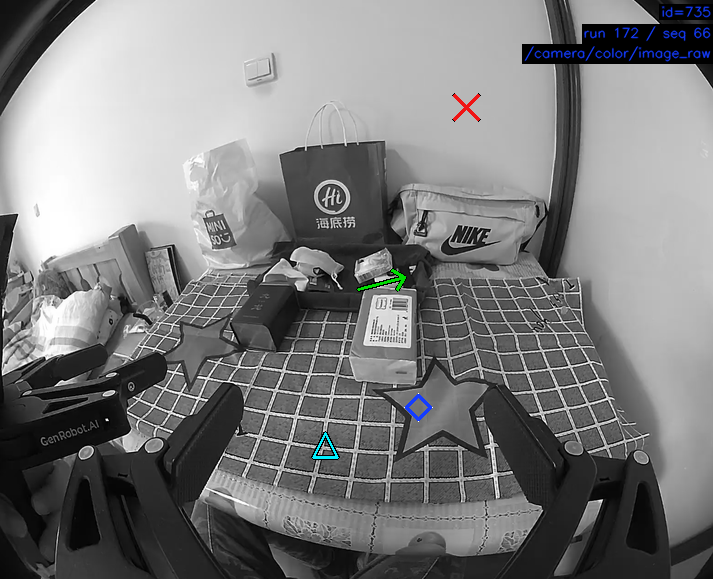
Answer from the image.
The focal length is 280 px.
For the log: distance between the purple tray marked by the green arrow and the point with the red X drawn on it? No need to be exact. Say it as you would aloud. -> forty-seven centimetres
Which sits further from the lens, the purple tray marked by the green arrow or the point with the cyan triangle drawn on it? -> the purple tray marked by the green arrow
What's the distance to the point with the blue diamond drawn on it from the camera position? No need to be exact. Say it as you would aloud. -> thirty-four centimetres
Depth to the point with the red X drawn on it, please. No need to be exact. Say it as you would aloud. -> fifty-six centimetres
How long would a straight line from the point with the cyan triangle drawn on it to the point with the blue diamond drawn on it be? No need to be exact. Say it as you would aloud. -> thirteen centimetres
